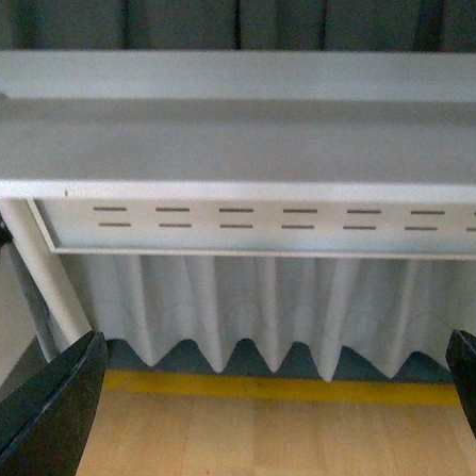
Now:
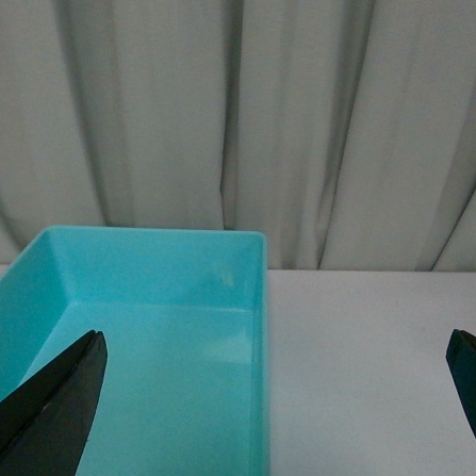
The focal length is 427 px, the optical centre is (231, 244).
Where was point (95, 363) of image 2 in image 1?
on the gripper
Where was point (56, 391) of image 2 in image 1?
on the gripper
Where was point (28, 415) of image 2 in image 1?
on the gripper
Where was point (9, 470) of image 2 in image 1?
on the gripper
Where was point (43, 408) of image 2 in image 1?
on the gripper
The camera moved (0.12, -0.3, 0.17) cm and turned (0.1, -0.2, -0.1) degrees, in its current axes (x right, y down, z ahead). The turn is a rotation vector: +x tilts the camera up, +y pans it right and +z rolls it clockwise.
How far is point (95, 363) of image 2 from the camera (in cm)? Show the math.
Match in image 1: it moves with the camera, so can't triangulate
Depth ≈ 9.4 cm
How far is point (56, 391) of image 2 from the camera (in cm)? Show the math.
Match in image 1: it moves with the camera, so can't triangulate
Depth ≈ 7.7 cm
